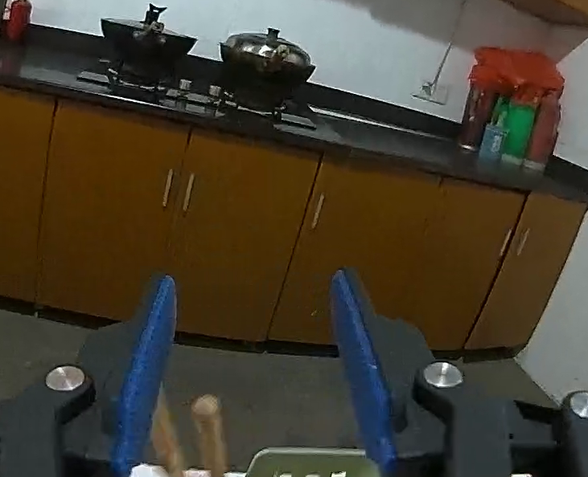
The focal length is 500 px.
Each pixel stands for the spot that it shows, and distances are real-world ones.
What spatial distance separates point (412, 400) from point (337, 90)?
1942mm

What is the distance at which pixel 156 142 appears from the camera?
1288 mm

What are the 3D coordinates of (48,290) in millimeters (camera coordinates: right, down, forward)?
(-749, 182, 1401)

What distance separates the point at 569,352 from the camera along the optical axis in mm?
1762

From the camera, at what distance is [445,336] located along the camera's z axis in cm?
183.2

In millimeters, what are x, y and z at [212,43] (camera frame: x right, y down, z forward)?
(-301, -725, 1737)

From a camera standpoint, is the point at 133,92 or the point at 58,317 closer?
the point at 133,92

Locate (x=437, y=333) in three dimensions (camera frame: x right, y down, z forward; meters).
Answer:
(0.544, 0.372, 1.811)

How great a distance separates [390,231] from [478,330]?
650 mm

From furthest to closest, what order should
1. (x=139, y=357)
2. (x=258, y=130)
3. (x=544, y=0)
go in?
1. (x=544, y=0)
2. (x=258, y=130)
3. (x=139, y=357)

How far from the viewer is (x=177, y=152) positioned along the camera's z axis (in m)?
1.313

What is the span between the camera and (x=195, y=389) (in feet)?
4.647

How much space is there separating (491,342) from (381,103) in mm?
1097

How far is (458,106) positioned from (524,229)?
0.677 m

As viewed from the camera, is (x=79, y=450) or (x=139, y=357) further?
(x=139, y=357)

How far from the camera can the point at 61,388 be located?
0.078 meters

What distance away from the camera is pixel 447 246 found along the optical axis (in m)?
1.648

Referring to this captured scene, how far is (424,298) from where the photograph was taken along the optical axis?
1.720 metres

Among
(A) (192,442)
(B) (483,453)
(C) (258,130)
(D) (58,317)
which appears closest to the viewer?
(B) (483,453)

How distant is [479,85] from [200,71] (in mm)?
1165

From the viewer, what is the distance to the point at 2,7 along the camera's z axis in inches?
56.64

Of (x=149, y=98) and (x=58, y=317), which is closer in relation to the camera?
(x=149, y=98)

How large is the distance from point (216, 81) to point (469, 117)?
1.086m
